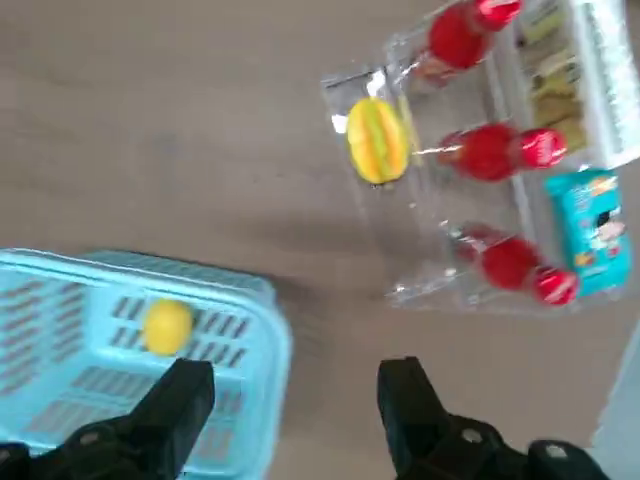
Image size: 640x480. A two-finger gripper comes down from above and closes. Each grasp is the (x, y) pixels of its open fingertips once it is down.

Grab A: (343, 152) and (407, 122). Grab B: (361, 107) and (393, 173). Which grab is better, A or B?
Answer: A

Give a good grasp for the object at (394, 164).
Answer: [[341, 151], [412, 131]]

